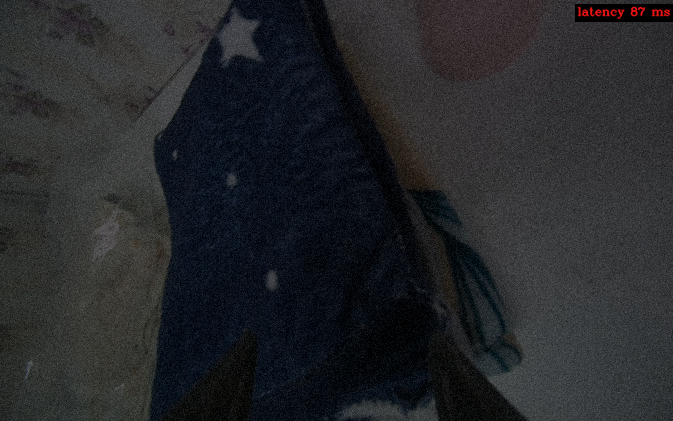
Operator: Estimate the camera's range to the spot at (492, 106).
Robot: Approx. 19.9cm.
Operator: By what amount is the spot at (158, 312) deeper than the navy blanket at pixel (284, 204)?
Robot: Approx. 16.8cm.
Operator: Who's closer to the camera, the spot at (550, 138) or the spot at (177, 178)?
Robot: The spot at (550, 138).
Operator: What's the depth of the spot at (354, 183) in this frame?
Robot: Approx. 13.3cm.
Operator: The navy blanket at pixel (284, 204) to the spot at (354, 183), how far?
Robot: Approx. 5.1cm.
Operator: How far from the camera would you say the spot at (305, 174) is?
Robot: Approx. 14.8cm.
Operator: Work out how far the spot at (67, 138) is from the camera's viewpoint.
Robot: Approx. 54.0cm.
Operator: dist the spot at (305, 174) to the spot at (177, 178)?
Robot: Approx. 17.7cm.
